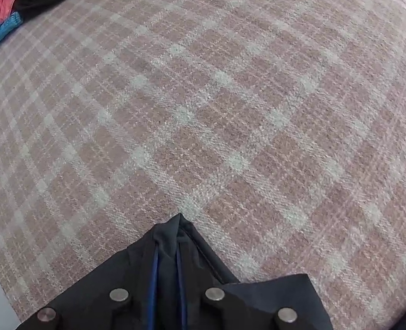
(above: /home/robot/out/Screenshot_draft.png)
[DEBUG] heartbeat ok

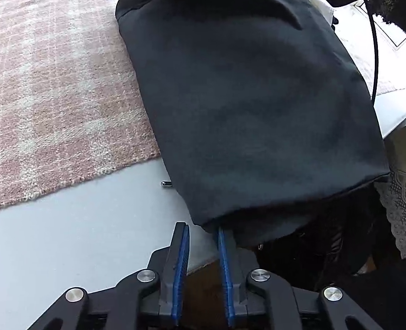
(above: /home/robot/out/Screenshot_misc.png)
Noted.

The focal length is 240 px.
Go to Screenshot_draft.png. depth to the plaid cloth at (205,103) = 17.0 centimetres
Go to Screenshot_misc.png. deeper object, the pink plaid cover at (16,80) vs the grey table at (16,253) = The pink plaid cover
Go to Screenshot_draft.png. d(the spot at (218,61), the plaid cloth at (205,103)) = 4.2 centimetres
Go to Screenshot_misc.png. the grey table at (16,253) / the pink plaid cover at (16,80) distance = 12.9 centimetres
